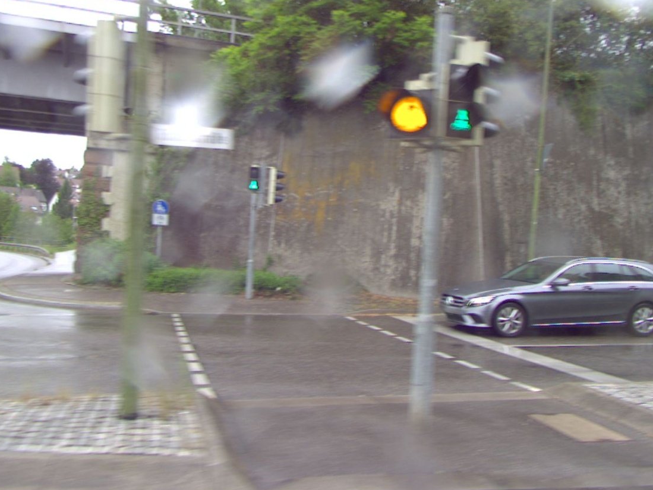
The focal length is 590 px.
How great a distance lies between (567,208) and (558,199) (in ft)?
1.11

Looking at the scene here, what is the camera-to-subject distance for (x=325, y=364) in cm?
753

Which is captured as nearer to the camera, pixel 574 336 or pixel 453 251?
pixel 574 336

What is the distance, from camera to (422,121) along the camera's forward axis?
466cm

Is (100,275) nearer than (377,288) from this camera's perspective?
No

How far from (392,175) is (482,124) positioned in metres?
11.6

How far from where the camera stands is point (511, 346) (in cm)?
946

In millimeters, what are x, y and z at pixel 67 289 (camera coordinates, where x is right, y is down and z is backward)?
(-7170, 1180, -15493)

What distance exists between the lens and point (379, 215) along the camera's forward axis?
52.9 feet

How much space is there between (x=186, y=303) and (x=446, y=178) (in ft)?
24.4

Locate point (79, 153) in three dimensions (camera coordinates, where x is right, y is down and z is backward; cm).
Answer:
(-829, -296, -1900)

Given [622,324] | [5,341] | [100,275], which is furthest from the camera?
[100,275]

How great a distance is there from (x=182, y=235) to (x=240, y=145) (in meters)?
3.32

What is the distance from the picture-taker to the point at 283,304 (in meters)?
14.0

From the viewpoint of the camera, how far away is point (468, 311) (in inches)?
441

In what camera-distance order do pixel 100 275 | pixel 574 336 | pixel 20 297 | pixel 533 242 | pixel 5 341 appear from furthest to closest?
pixel 100 275, pixel 533 242, pixel 20 297, pixel 574 336, pixel 5 341

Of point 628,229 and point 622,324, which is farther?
point 628,229

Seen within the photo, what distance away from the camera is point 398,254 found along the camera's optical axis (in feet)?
51.8

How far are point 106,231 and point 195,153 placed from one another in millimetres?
4062

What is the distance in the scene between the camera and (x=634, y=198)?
1723cm

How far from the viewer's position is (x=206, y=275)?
15.5 metres

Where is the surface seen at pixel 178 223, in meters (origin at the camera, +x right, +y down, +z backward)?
(-4.20, -0.59, -16.24)

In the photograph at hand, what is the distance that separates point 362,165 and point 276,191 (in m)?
2.54
